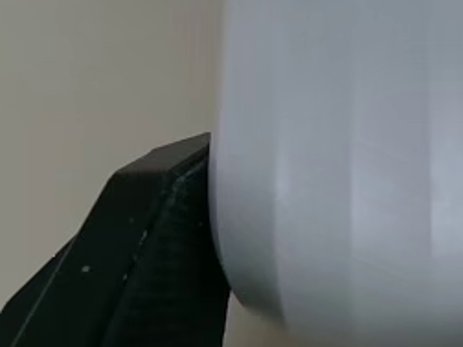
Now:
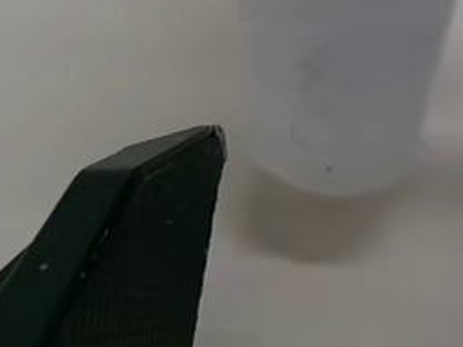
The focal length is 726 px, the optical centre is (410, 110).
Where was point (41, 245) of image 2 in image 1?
on the gripper
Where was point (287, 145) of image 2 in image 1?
moved
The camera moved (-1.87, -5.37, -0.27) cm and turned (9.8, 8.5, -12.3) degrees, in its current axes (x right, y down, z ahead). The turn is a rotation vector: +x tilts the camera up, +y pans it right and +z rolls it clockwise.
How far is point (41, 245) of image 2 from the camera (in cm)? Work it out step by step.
In image 1: it moves with the camera, so can't triangulate
Depth by eye ≈ 6.5 cm
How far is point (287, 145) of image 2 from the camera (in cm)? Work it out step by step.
In image 1: it moved, so can't triangulate
Depth by eye ≈ 14.9 cm
